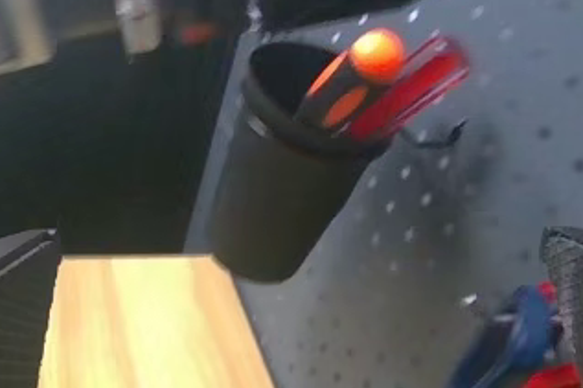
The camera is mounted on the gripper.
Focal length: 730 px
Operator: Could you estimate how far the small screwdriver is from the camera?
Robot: 297 mm.
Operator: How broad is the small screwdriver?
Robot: 24 mm.
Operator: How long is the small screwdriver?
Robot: 56 mm.
